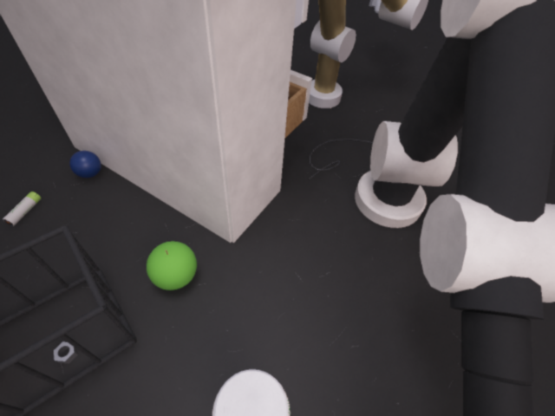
Seen from the camera, of the battery at (22, 209) and the nut at (62, 349) the further one is the battery.
The vector from the battery at (22, 209) to the nut at (62, 349) has a length of 298 millimetres.
The camera sees the ball at (85, 164) at a depth of 670 millimetres.
In the depth comparison of the spot at pixel (219, 224) and the spot at pixel (441, 141), the closer one is the spot at pixel (441, 141).
Given the spot at pixel (257, 182) and the spot at pixel (273, 100), the farther one from the lens is the spot at pixel (257, 182).
The photo places the spot at pixel (15, 25) at a depth of 541 millimetres.
Seen from the camera, the spot at pixel (181, 204) lies at a depth of 639 millimetres.
